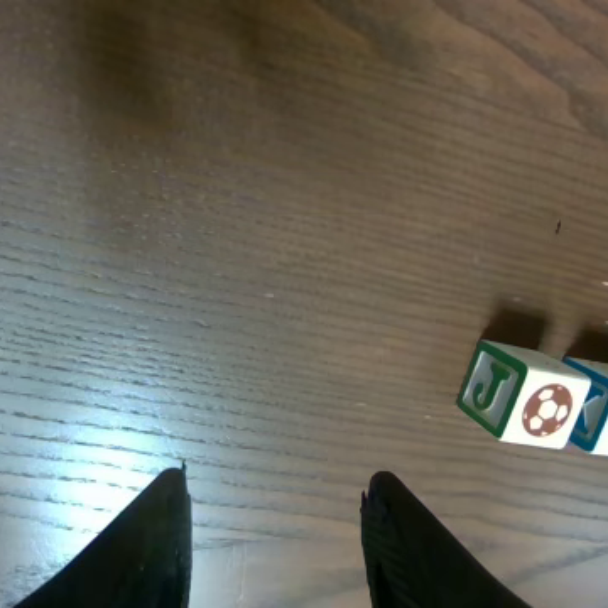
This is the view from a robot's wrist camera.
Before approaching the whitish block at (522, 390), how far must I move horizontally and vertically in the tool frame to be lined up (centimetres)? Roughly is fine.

right by 9 cm, down by 4 cm

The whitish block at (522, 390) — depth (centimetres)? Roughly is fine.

19 cm

